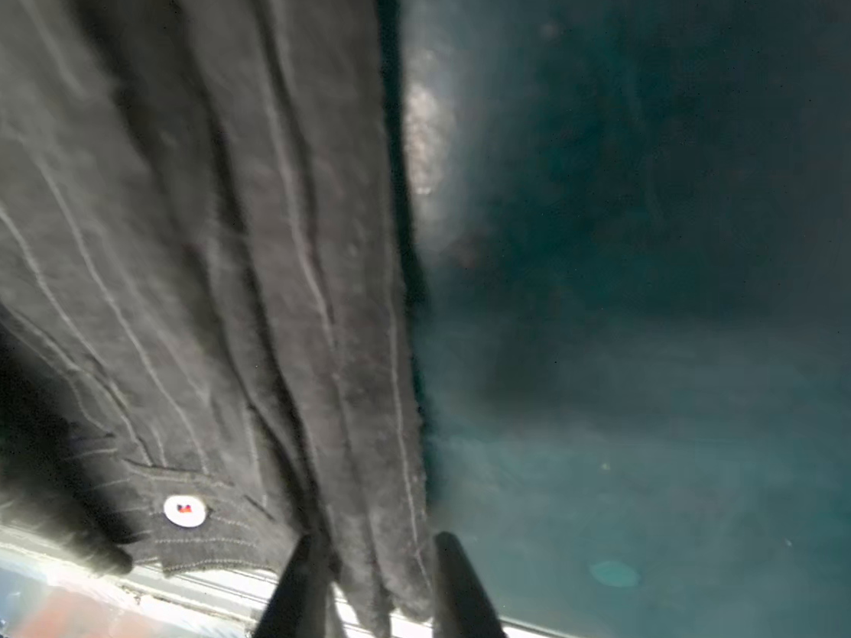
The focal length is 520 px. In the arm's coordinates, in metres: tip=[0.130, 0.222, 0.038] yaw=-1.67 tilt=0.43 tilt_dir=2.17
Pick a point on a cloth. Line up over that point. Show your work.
Cloth: pixel (120, 335)
Going straight down, the gripper lands at: (376, 502)
Error right in the picture ≈ -0.054 m
Error up in the picture ≈ 0.026 m
Picture right, in the arm's axes = (cos(yaw), sin(yaw)) = (cos(-1.67), sin(-1.67)) = (-0.099, -0.995)
Picture up, in the arm's axes = (-sin(yaw), cos(yaw)) = (0.995, -0.099)
Move = error right × picture right + error up × picture up = -0.054 × (-0.099, -0.995) + 0.026 × (0.995, -0.099) = (0.031, 0.051) m
Target = tip + move = (0.130, 0.222) + (0.031, 0.051) = (0.161, 0.273) m
Distance to move = √(0.031² + 0.051²) = 0.060 m
Already lined up (within 0.02 m)? 0.060 ≥ 0.02, so no
